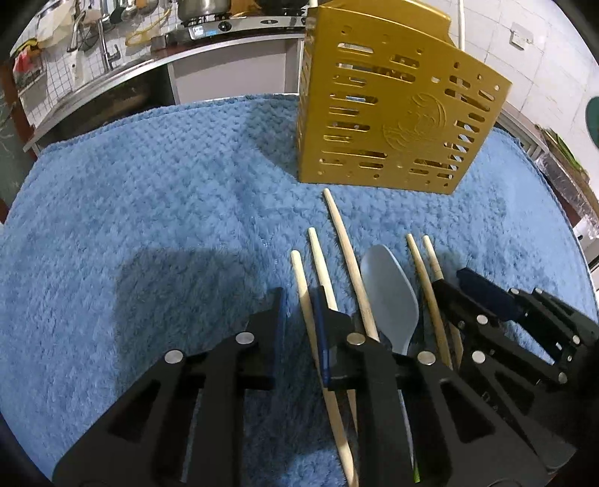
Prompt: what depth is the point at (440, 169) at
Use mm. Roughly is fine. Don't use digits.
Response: one hundred sixty-two millimetres

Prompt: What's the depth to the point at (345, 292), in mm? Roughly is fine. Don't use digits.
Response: one hundred thirty millimetres

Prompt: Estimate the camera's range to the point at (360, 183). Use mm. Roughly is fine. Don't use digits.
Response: one hundred seventy-nine millimetres

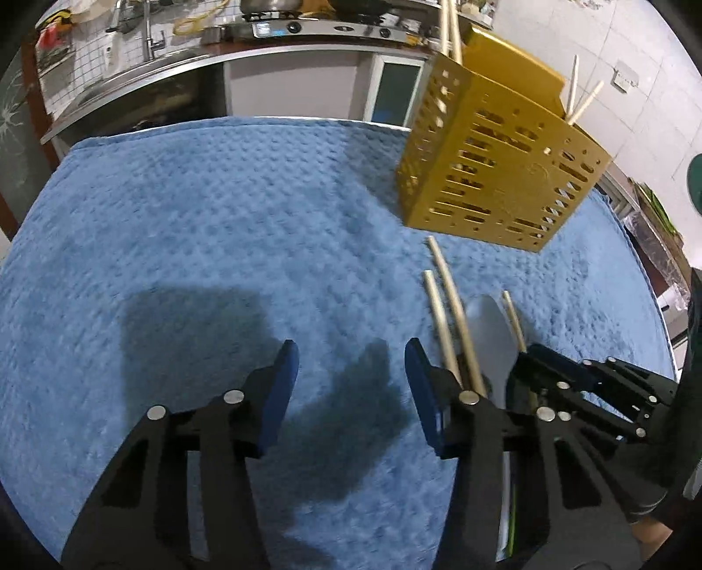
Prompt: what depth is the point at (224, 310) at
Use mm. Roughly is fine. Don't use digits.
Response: one hundred forty-eight millimetres

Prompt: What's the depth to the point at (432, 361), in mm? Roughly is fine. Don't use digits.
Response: one hundred fifty-two millimetres

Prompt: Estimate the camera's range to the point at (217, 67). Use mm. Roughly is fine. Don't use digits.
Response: five hundred fifty-eight millimetres

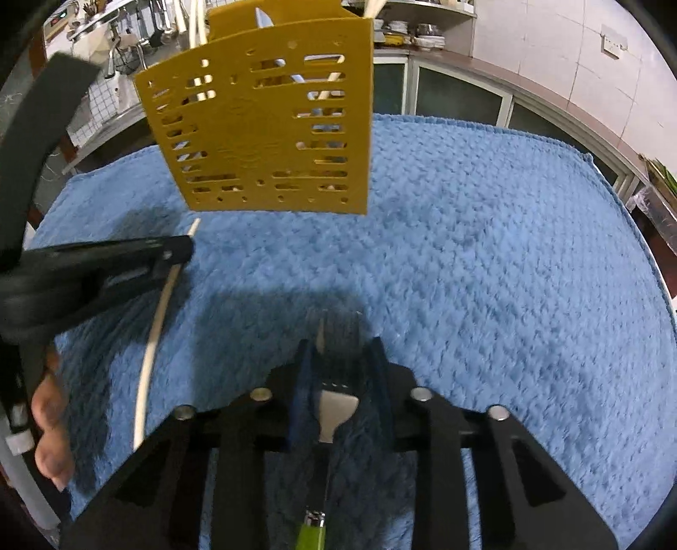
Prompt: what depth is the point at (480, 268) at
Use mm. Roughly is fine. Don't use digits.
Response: one hundred forty-nine millimetres

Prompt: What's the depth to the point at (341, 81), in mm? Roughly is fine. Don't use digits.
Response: one hundred four millimetres

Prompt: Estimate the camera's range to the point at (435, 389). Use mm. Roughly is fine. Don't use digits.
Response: one hundred eleven millimetres

